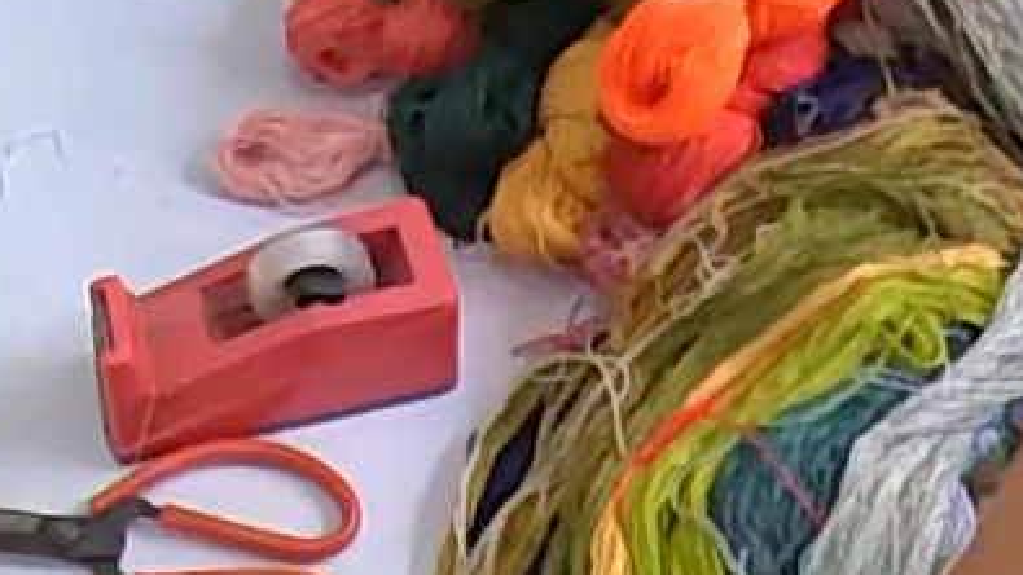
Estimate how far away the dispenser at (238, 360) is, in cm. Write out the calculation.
Edges: (94, 372), (457, 286)
True size ≈ 15.6 cm
Apparent size = √((457 − 94)² + (372 − 286)²) = 373 px
Focal length ≈ 1550 px
Depth = focal length × true size / apparent size = 1550 × 15.6 / 373 = 64.8 cm
